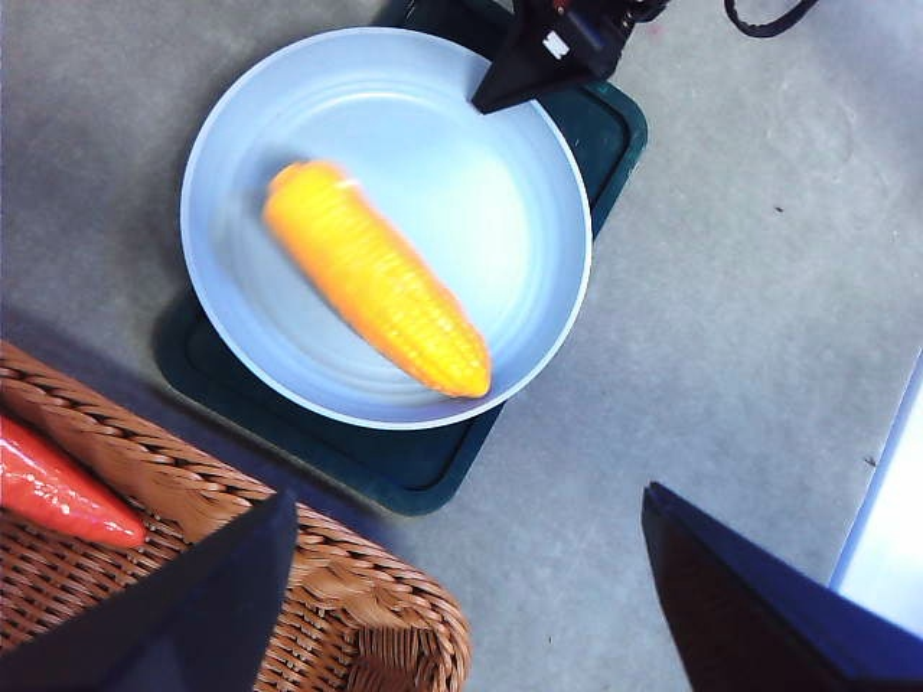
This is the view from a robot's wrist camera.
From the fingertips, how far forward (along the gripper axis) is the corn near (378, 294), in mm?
~194mm.
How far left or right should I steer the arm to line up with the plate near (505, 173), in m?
0.017m right.
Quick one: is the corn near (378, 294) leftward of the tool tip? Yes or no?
Yes.
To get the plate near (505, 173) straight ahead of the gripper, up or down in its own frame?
Up.
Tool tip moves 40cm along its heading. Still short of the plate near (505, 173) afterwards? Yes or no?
No.
